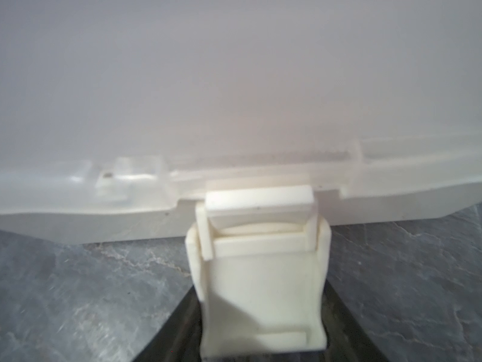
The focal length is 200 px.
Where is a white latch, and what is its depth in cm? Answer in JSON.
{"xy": [260, 235], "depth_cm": 7.0}
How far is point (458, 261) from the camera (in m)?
0.12
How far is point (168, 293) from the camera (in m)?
0.11
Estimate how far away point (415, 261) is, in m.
0.12
